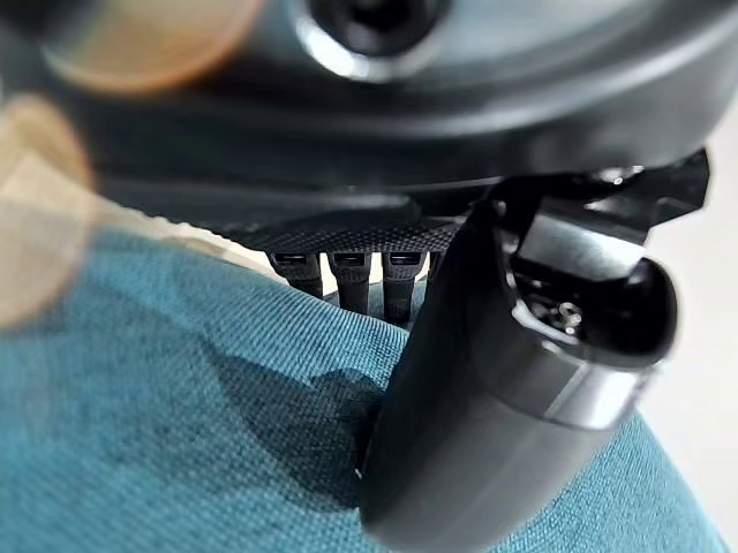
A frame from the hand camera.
Please report the distance between the lens and the point at (144, 421). I need it in cm. Number only.

8.6

What's the distance from my viewpoint to the point at (668, 530)? I need it in cm. Number only.

14.6

Say the depth of the point at (547, 431). I need it in cm. Number only.

6.1

which is nearer, the point at (296, 186) or the point at (205, 228)

point at (296, 186)

How far back from the lens is the point at (248, 205)? I need it in cm. Number only.

6.7

What distance is the point at (554, 243) from the camera at? I need it in cm. Number only.

6.7

